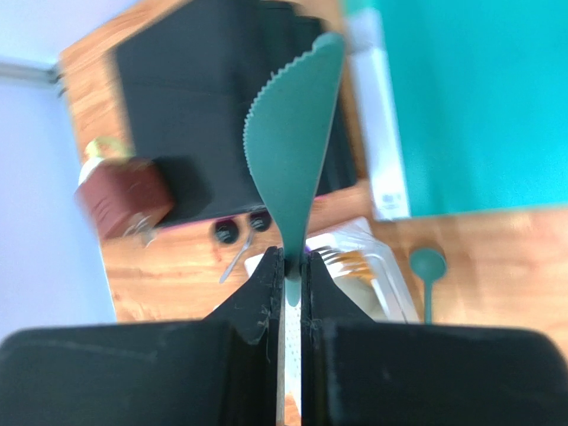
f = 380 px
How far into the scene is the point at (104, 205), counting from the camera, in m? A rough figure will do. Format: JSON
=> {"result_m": 0.34}
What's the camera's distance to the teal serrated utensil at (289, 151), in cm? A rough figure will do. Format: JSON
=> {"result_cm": 10}
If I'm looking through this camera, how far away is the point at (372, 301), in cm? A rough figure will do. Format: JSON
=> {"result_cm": 34}
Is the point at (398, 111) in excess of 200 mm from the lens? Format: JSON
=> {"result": true}
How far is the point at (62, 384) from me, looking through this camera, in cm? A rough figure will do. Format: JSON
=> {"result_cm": 3}
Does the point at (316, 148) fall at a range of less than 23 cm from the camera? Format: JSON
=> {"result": true}
